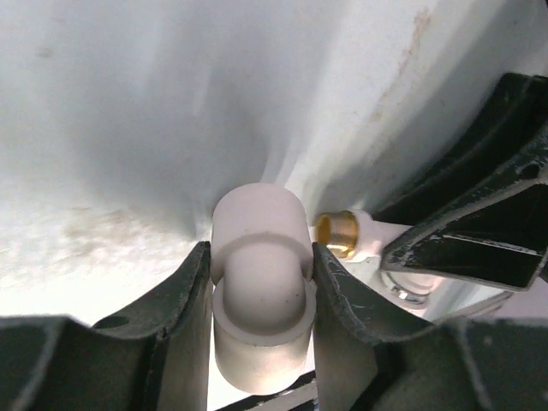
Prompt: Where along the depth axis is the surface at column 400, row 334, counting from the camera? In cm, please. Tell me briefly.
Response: 6.5 centimeters, roughly.

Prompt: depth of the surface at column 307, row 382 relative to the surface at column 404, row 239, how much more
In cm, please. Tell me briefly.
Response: 15.2 centimeters, approximately.

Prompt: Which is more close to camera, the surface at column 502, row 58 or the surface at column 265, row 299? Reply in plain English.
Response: The surface at column 265, row 299, by the look of it.

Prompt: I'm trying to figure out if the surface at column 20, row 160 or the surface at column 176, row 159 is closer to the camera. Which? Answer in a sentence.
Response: The surface at column 20, row 160 is closer.

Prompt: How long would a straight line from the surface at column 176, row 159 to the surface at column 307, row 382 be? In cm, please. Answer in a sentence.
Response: That's roughly 28.4 centimeters.

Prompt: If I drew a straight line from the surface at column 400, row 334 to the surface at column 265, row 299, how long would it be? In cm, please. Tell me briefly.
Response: About 4.9 centimeters.

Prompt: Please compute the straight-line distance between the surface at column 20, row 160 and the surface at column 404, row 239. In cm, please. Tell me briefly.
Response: roughly 16.1 centimeters

